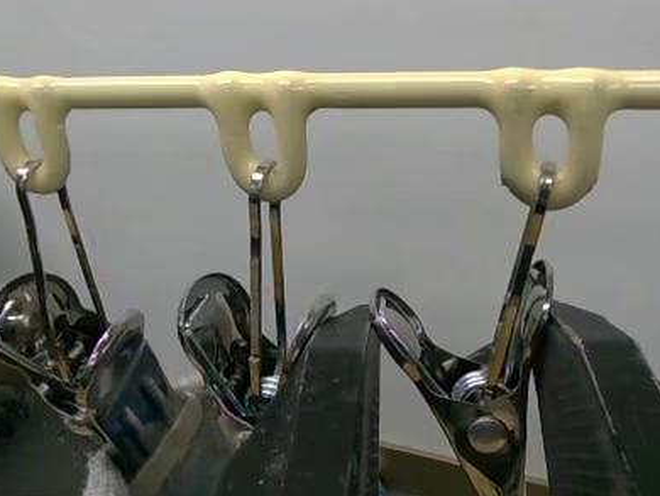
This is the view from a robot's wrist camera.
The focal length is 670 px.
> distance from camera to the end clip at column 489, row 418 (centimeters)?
9.7 centimeters
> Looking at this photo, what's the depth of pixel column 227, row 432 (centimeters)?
12.1 centimeters
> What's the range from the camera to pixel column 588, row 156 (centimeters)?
10.4 centimeters
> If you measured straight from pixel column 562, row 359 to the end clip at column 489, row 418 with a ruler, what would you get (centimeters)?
1.8 centimeters
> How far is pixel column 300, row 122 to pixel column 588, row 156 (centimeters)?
4.7 centimeters
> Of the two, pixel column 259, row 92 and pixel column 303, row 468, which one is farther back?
pixel column 259, row 92
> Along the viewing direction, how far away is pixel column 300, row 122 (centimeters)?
10.4 centimeters
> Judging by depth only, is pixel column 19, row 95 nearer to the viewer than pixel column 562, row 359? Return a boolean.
false
